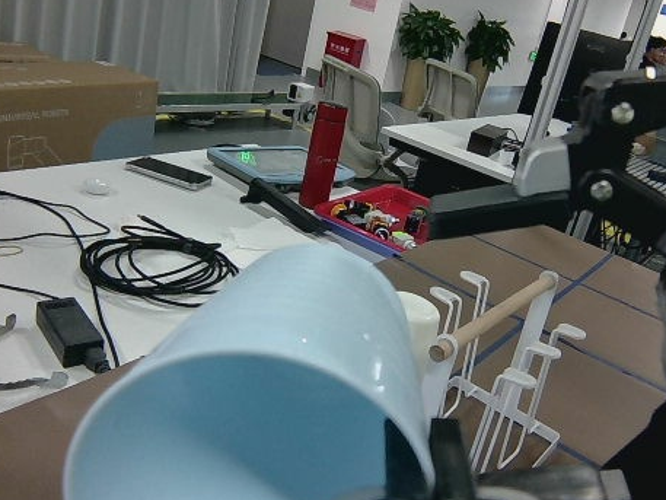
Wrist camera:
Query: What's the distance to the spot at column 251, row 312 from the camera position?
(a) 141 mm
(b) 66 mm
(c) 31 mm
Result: (a)
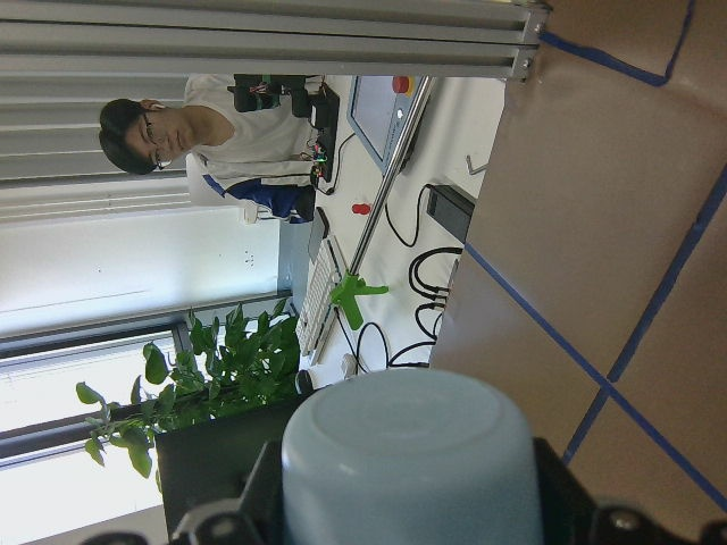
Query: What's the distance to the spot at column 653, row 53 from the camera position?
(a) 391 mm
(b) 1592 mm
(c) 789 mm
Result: (a)
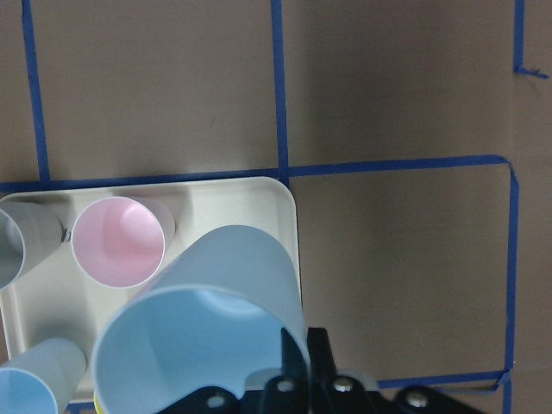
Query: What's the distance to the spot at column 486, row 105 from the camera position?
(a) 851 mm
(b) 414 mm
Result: (b)
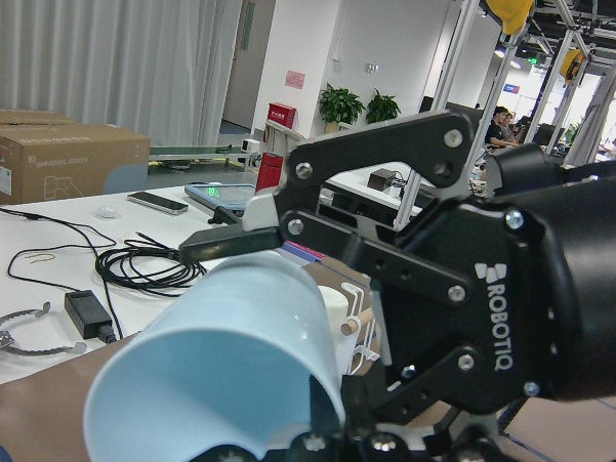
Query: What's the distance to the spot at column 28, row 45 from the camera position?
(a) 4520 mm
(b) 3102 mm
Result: (b)
